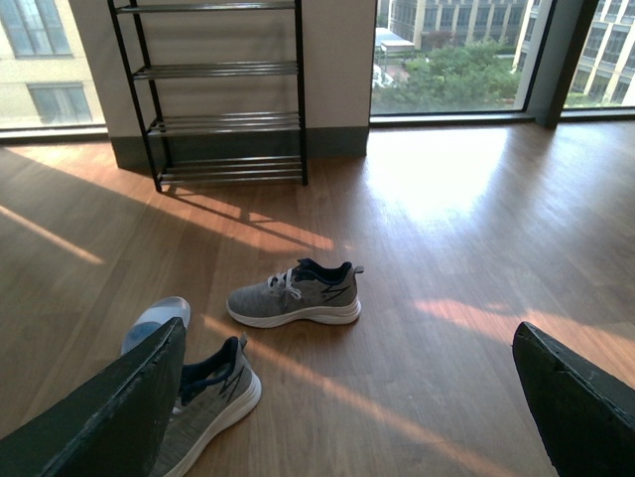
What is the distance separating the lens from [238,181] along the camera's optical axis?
133.6 centimetres

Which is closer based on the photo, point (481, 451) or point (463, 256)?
point (481, 451)

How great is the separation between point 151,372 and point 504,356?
2.532ft

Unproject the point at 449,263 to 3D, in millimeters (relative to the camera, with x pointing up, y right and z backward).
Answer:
(-50, 319, -953)

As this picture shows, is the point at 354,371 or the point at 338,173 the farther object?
the point at 338,173

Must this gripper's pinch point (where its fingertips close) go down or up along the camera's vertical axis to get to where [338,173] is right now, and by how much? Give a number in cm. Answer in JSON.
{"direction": "up", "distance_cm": 26.6}

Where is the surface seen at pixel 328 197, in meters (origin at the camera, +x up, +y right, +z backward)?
(0.143, 0.035, -1.240)

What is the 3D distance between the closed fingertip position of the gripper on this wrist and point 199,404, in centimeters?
53.0

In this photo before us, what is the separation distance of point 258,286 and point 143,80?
0.883 metres

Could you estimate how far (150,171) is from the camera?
1395 millimetres

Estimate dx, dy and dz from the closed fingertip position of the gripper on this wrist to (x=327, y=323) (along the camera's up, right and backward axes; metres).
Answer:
(-0.138, 0.012, -0.691)

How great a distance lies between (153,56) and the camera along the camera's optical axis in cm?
119.9

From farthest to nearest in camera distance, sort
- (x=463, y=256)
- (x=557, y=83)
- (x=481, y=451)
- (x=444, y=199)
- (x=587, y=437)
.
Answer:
(x=557, y=83)
(x=444, y=199)
(x=463, y=256)
(x=481, y=451)
(x=587, y=437)

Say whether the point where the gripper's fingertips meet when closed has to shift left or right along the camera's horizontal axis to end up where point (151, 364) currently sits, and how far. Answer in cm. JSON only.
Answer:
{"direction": "left", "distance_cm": 4.2}

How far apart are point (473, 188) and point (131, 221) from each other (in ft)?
3.480

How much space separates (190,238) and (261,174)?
0.412 m

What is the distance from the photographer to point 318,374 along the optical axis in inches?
27.40

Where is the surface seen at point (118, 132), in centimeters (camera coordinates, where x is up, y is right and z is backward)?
(37.8, -68.3, -134.5)

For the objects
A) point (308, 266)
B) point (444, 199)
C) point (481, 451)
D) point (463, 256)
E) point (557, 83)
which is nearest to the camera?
point (481, 451)

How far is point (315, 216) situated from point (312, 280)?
42.2 cm

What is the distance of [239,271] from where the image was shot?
3.072ft

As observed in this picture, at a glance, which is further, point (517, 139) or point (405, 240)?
point (517, 139)

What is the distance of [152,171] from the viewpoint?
4.281 feet

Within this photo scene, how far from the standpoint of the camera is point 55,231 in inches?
42.21

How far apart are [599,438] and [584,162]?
1738 mm

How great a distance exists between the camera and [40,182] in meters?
1.323

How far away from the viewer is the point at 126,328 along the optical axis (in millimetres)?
785
